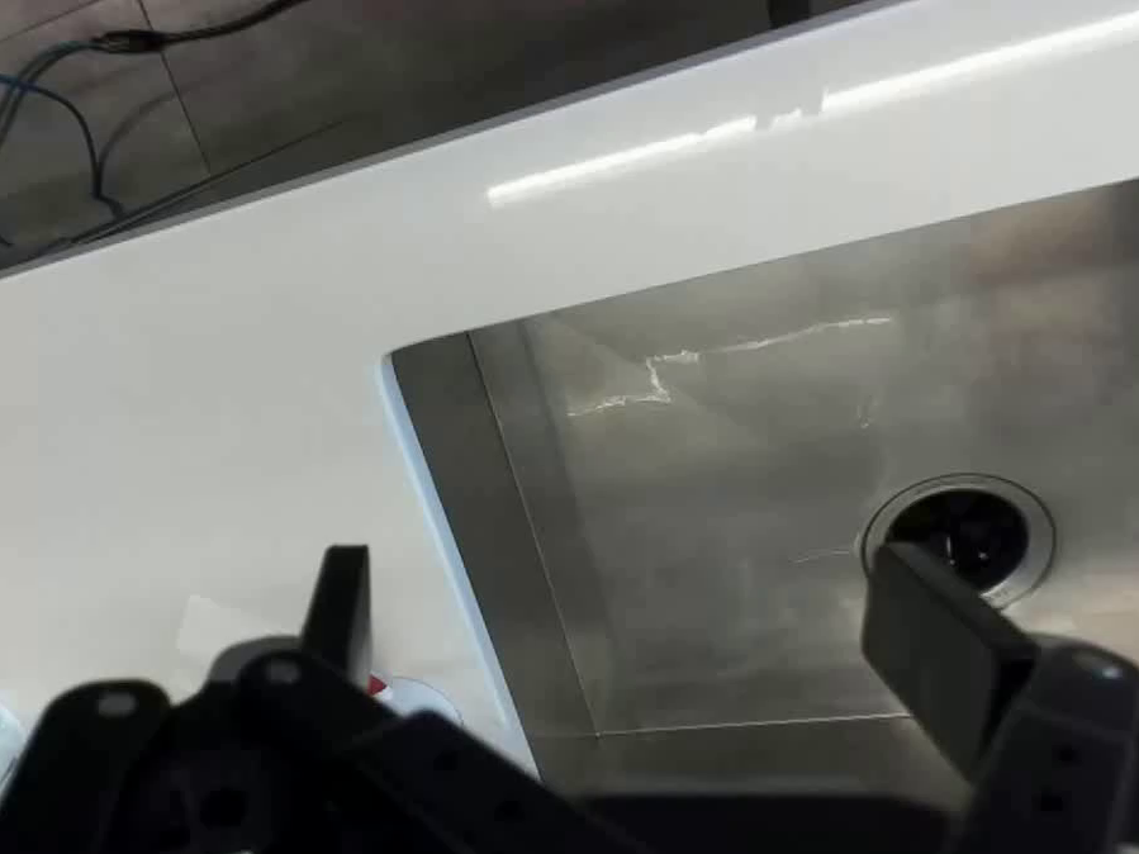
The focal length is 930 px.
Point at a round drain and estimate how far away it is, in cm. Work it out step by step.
Pixel: (969, 517)
Endpoints: (880, 510), (1051, 557)
Apparent size = √((1051 − 880)² + (557 − 510)²) = 177 px
Real size ≈ 11.4 cm
Depth = focal length × real size ÷ apparent size = 930 × 11.4 ÷ 177 = 59.9 cm
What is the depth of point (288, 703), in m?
0.110
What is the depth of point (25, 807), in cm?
9.2
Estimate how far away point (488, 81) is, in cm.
119.9
